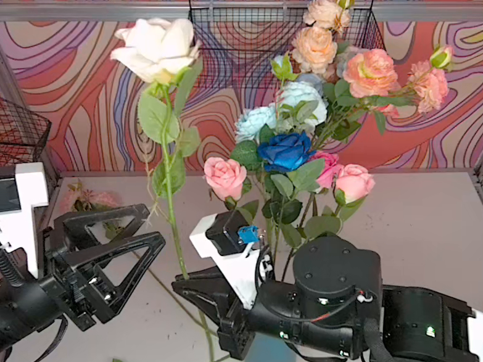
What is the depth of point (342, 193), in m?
0.629
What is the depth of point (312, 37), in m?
0.728
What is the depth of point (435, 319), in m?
0.398
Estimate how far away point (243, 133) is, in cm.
63.8
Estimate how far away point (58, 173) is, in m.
1.258
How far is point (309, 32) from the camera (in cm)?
73.5
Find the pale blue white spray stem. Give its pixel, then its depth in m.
(298, 104), 0.636 m
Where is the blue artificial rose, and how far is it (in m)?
(292, 164), 0.588 m
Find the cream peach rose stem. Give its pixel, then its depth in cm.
(314, 46), 72.3 cm
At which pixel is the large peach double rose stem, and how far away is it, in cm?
(371, 81), 67.1 cm
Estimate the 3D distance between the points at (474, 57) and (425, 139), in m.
0.244
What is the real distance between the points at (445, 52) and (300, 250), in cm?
42.1
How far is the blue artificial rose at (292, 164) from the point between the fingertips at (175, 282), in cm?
21.4
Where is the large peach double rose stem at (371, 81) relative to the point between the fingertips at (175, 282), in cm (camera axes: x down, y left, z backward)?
-27.4, -26.4, -16.4
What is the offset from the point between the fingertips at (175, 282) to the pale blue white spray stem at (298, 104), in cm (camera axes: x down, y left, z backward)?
-23.1, -15.1, -13.0
